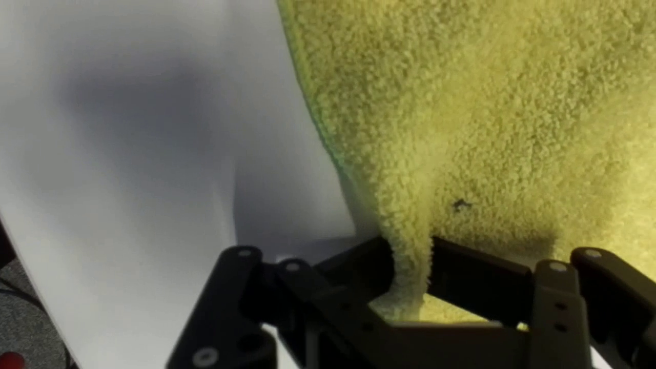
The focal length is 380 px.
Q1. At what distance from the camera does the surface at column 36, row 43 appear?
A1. 116 millimeters

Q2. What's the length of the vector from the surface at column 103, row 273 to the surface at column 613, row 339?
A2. 182 millimeters

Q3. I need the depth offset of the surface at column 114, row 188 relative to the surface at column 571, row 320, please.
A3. 51 millimeters

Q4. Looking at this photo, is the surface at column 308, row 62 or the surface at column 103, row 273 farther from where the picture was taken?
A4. the surface at column 103, row 273

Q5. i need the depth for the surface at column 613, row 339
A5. 113 millimeters

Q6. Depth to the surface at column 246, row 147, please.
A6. 133 millimeters

